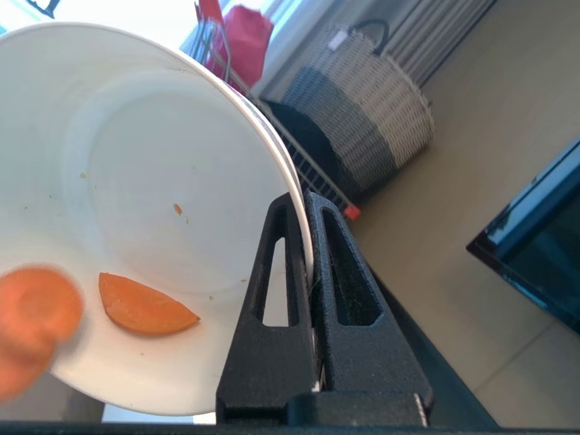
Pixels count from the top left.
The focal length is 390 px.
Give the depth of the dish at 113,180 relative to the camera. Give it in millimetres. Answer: 151 millimeters
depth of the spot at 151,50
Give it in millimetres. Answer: 105 millimeters
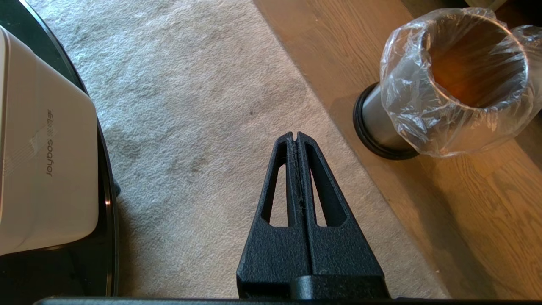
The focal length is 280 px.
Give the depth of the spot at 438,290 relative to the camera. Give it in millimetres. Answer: 679 millimeters
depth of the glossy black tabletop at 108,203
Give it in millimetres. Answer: 269 millimeters
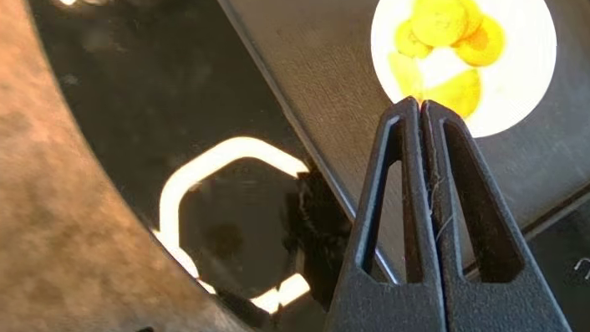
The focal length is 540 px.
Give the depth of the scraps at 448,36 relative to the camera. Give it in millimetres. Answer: 358 millimeters
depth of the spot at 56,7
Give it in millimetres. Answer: 394 millimeters
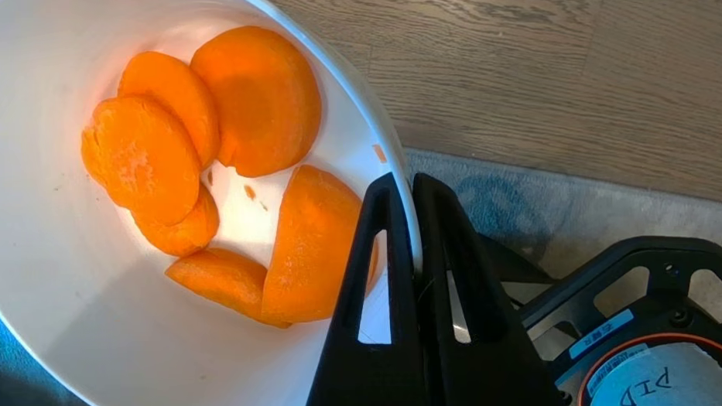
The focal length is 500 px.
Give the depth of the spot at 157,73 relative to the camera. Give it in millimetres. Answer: 139 millimeters
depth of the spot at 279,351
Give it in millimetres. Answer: 162 millimeters
